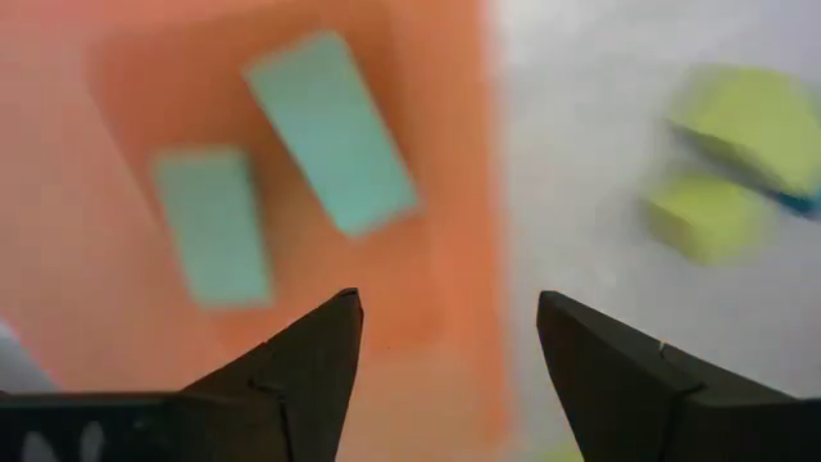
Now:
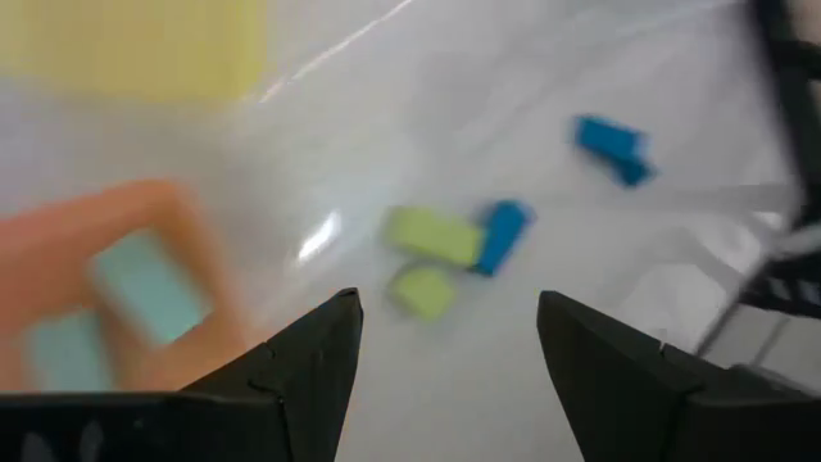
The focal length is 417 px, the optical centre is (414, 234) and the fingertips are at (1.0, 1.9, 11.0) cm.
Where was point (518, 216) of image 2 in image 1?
out of view
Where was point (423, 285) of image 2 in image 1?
[708, 203]
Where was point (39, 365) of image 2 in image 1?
[175, 215]
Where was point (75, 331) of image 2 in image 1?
[223, 177]
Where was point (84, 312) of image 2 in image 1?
[236, 149]
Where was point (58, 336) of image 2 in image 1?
[200, 178]
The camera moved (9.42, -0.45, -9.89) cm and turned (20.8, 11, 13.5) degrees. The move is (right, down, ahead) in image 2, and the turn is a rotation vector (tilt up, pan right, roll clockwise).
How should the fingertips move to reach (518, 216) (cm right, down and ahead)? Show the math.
In image 1: out of view, so can't triangulate
Depth by eye ≈ 33.1 cm
Right of the camera = (x − centre x) × depth ÷ focal length = (518 − 414) × 33.1 ÷ 417 = 8.3 cm
Down from the camera = (y − centre y) × depth ÷ focal length = (216 − 234) × 33.1 ÷ 417 = -1.4 cm
Offset = (right, down, depth) − fingertips = (8.3, -1.4, 33.1) − (1.0, 1.9, 11.0) = (7.3, -3.3, 22.1) cm
Between the fingers? no
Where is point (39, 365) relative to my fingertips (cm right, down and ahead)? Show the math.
In image 1: (175, 215)
Lens distortion: small
With the camera's turn undone = (175, 215) rotated by (-20.8, -11, -13.5) degrees = (49, 463)
Shift in y = 463 − 365 = 98 px
Pixels from centre = 463 − 234 = 229 px
Depth = (focal length × move down − pixels from centre × move ahead) ÷ shift = (417 × (-0.45) − 229 × (-9.89)) ÷ 98 = (-187.65 − (-2264.81)) ÷ 98 = 2077.16 ÷ 98 = 21.2 cm
Right of the camera ≈ -19.4 cm
Down from the camera ≈ 6.7 cm
Offset = (right, down, depth) − fingertips = (-19.4, 6.7, 21.2) − (1.0, 1.9, 11.0) = (-20.4, 4.8, 10.2) cm
Between the fingers? no
